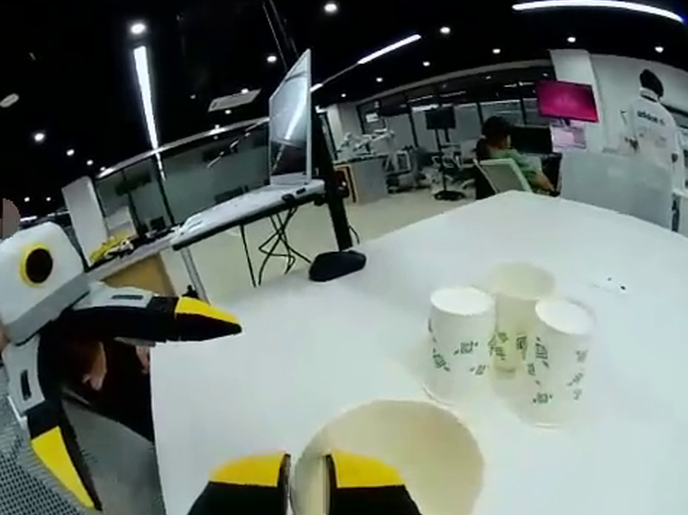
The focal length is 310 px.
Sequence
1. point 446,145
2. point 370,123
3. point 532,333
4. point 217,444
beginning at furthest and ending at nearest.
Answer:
1. point 370,123
2. point 446,145
3. point 217,444
4. point 532,333

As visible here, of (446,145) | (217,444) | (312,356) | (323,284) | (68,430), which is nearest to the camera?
(68,430)

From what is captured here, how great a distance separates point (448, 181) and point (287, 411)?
513.2cm

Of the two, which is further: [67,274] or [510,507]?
[67,274]

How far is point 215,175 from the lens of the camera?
5.377 metres

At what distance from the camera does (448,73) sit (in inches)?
179.65

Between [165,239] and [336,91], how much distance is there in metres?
5.020

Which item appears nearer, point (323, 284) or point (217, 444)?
point (217, 444)

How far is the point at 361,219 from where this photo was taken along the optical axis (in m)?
4.144

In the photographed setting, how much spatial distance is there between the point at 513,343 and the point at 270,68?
5157 millimetres

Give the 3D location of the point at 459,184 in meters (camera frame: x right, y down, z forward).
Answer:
(1.938, -1.265, 4.759)

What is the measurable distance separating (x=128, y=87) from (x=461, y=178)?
514.9cm

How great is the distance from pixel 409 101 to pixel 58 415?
611.0 centimetres

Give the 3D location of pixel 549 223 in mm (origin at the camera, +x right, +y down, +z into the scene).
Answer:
(508, -106, 628)

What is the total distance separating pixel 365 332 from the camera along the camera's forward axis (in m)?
0.353

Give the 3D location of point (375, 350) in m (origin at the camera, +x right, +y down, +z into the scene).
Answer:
(0.035, 0.099, 0.315)

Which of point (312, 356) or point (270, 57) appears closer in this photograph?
point (312, 356)

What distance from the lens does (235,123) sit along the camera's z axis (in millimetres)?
5335

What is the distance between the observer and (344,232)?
0.707 m

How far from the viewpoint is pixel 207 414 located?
25.4cm

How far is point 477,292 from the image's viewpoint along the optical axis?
22.9 cm

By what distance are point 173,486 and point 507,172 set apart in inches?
82.49

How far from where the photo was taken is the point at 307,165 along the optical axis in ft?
1.580
